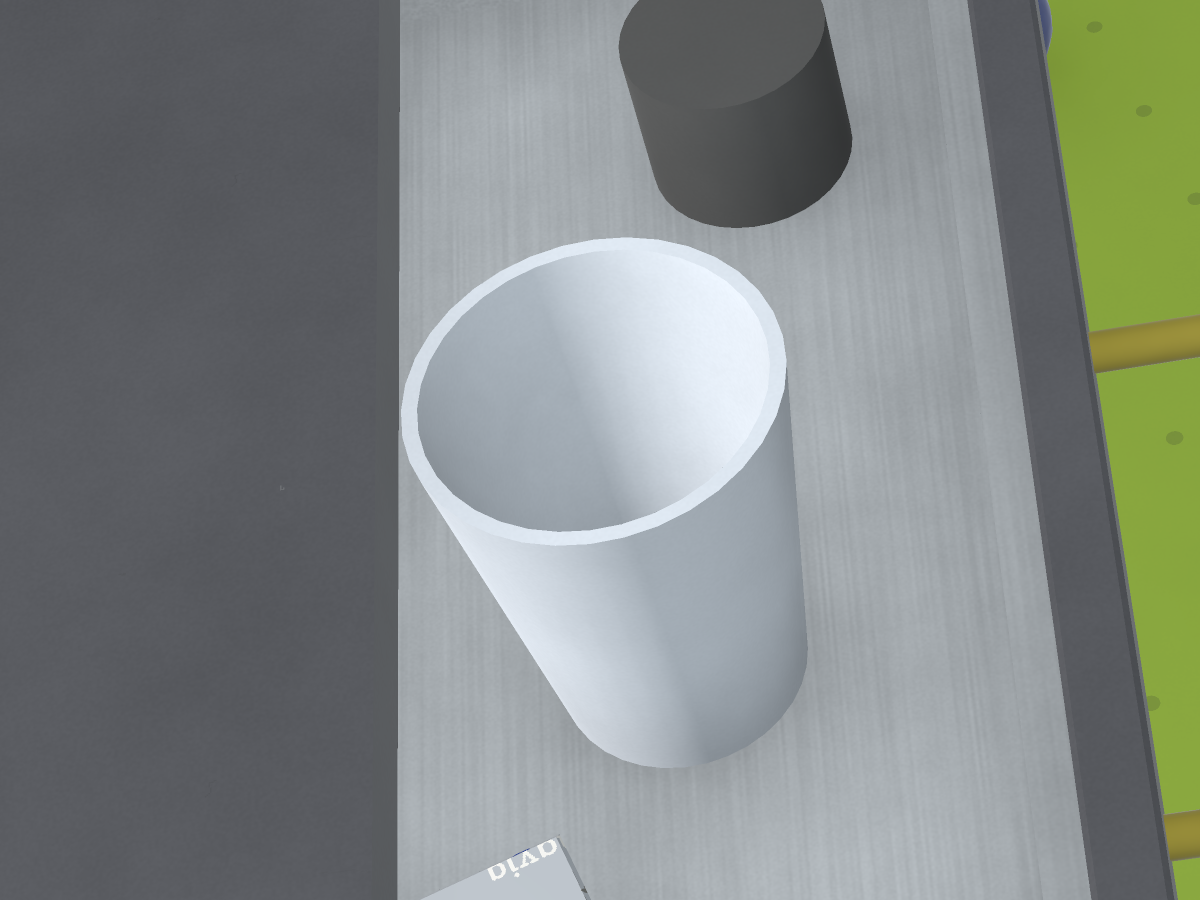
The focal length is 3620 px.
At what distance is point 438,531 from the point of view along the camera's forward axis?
750 millimetres

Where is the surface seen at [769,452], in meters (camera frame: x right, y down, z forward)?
(0.030, 0.000, 0.640)

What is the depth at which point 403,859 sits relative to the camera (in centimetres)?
70.2

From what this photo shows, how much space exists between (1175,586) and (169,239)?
342mm

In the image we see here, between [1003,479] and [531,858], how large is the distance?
0.367 ft

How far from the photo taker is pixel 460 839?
27.63 inches

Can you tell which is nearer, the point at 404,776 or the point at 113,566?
the point at 113,566

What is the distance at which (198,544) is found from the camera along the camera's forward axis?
1.933 ft

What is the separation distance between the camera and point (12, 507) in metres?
0.602

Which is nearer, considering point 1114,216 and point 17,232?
point 17,232

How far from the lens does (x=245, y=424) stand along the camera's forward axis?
0.603 meters

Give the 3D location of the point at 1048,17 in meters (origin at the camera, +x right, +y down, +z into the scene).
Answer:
(0.122, -0.117, 0.984)

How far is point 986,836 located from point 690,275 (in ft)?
0.390

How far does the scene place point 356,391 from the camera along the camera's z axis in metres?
0.602

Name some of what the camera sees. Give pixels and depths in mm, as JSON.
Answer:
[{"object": "cylinder", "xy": [737, 105], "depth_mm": 755}]

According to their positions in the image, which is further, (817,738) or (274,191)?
(817,738)

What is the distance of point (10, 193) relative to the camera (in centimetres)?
64.9

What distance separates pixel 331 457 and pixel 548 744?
134 millimetres
